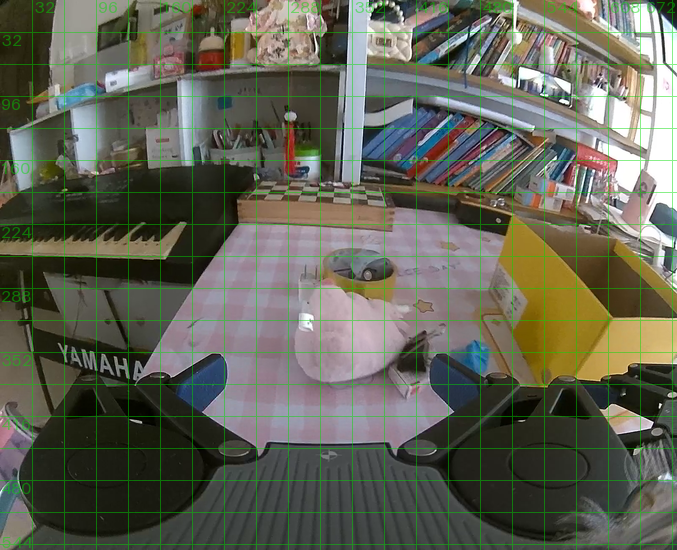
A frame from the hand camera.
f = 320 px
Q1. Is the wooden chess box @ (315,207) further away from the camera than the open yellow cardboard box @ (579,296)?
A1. Yes

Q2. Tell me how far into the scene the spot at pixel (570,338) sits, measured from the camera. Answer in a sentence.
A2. It's about 223 mm away.

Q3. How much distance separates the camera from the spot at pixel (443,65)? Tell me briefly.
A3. About 595 mm.

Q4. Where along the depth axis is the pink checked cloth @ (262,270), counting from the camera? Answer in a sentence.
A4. I'd say 432 mm.

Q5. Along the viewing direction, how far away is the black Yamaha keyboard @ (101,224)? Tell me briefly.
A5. Somewhere near 520 mm.

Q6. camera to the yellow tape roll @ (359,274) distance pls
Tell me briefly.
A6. Roughly 351 mm.

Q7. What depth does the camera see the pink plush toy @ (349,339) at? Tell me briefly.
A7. Roughly 240 mm from the viewpoint.

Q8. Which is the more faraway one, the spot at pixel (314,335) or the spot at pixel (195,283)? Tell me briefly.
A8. Probably the spot at pixel (195,283).

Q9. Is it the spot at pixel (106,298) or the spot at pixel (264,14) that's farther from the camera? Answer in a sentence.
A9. The spot at pixel (106,298) is deeper.

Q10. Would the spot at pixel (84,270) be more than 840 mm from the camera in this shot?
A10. No

